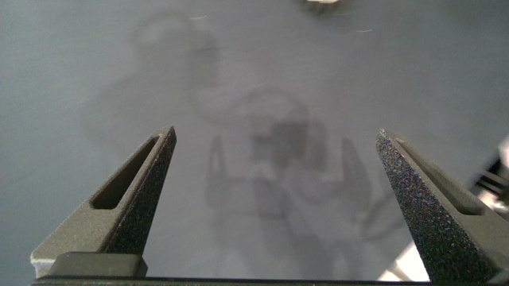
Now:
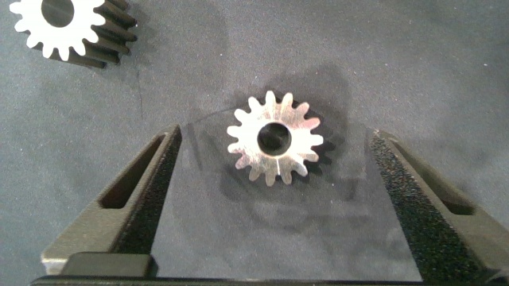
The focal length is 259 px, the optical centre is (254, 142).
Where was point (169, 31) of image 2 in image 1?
out of view
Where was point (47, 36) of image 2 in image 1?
out of view
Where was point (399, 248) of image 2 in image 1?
[403, 88]
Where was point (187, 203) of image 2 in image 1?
[260, 31]
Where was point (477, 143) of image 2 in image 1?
[467, 17]
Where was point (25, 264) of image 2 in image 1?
[132, 60]
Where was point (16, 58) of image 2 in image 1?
out of view
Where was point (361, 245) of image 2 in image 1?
[377, 82]
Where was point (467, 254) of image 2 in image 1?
on the gripper
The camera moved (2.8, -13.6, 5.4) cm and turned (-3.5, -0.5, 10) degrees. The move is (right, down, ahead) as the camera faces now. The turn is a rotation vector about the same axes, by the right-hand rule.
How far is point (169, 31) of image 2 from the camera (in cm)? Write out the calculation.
Same point in image 1: out of view, so can't triangulate
Depth by eye: about 13.0 cm
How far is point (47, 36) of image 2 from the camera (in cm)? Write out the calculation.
Same point in image 1: out of view, so can't triangulate
Depth by eye: about 11.0 cm
